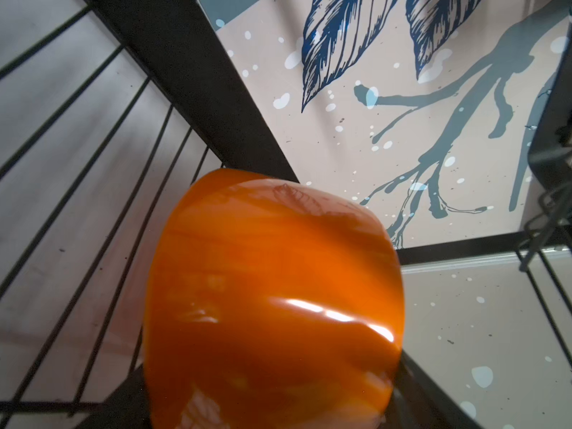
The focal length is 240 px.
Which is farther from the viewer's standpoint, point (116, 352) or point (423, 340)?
point (423, 340)

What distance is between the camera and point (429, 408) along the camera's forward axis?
0.214 ft

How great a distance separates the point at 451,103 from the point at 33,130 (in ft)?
1.465

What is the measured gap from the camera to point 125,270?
12.2 centimetres

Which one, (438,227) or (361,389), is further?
(438,227)

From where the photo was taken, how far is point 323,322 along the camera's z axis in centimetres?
6.8

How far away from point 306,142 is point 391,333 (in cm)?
37.2

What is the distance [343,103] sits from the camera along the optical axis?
1.200ft

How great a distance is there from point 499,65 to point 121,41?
0.422 m

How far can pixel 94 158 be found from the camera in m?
0.116

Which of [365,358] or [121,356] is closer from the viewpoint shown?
[365,358]

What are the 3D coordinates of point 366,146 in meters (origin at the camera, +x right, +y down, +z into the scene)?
(0.138, -0.109, 0.416)

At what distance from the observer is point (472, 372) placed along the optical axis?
17.83 inches

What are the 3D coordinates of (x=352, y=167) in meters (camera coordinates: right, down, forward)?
(0.122, -0.082, 0.449)

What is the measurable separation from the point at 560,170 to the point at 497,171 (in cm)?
33.7

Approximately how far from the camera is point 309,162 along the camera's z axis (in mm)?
442

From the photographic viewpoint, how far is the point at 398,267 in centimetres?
8.0

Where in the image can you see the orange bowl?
(272, 297)
